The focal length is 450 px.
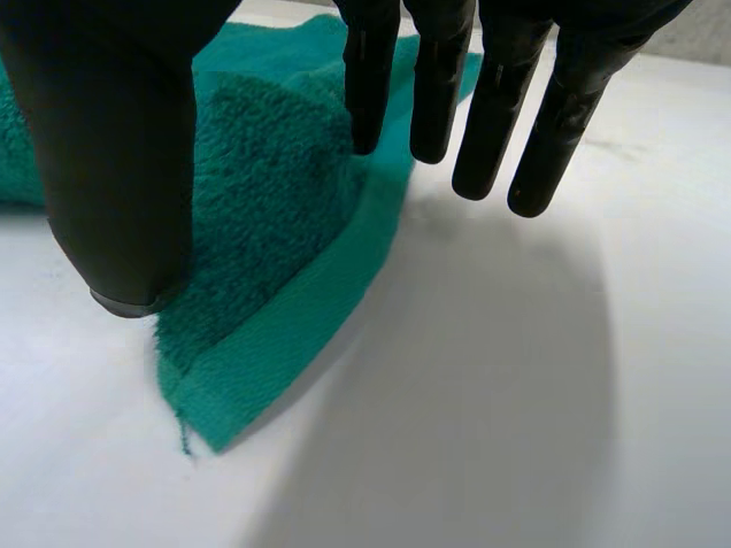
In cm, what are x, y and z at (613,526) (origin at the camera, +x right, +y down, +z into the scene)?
(5.1, 5.2, 9.3)

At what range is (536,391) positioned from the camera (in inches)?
4.65

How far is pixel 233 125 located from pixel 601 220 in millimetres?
156

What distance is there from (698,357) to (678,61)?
1.809ft

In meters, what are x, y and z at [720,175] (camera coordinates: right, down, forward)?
(0.189, -0.053, 0.241)

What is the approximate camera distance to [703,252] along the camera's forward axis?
17.8cm

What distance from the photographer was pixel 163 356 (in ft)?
0.333

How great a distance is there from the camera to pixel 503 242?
17.2cm

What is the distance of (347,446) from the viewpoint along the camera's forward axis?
0.334 feet

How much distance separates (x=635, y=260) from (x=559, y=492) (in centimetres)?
10.7

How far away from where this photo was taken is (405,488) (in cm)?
9.6

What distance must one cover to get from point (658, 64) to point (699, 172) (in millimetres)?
337

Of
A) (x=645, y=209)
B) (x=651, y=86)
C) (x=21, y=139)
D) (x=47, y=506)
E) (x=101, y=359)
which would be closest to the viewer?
(x=47, y=506)

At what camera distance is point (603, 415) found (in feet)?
0.375

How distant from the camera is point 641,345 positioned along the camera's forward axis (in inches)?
5.31

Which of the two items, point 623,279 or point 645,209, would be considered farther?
point 645,209

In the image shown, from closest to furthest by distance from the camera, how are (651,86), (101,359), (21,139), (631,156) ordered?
(101,359), (21,139), (631,156), (651,86)

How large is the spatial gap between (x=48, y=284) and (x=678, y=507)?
0.567ft

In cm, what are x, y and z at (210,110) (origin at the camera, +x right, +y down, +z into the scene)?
(-3.9, -4.1, 11.2)

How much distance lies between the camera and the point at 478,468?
10.1cm

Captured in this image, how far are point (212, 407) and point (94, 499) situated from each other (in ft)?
0.090

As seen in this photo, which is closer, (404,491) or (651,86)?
(404,491)

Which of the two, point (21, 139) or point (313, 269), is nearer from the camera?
point (313, 269)
